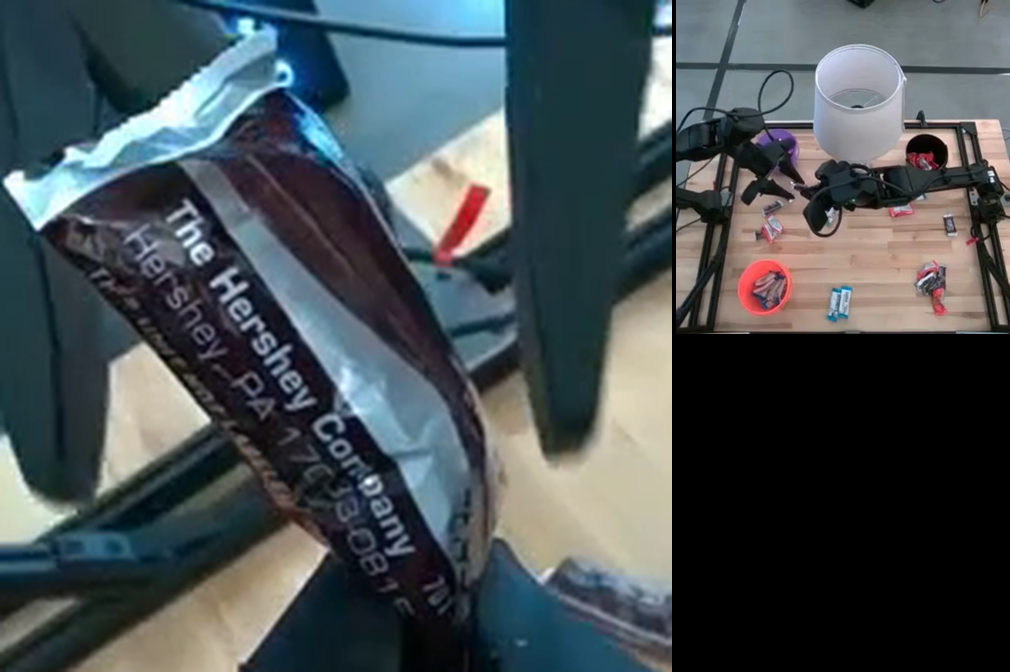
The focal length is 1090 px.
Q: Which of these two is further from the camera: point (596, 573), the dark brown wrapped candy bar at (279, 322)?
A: Farther: point (596, 573)
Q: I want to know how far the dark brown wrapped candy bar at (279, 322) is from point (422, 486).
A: ~0.7in
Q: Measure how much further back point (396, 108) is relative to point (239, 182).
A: It's 82.9in deeper.
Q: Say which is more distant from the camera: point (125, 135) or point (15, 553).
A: That would be point (15, 553).
